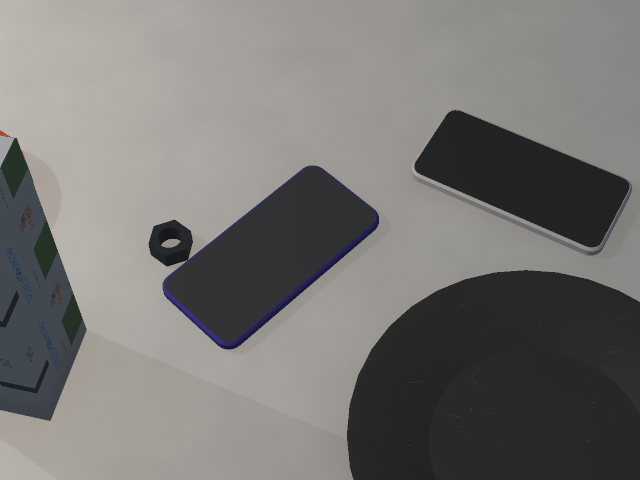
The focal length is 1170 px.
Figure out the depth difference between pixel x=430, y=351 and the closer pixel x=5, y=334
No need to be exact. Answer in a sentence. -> It's 10cm deeper.
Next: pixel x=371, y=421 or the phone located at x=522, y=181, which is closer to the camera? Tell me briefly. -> Closer: pixel x=371, y=421
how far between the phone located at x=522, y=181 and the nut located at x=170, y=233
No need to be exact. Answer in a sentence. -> It comes to 24cm.
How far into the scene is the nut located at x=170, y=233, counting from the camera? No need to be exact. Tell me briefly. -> About 79cm from the camera.
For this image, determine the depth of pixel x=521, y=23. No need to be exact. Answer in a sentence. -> It's 90cm away.
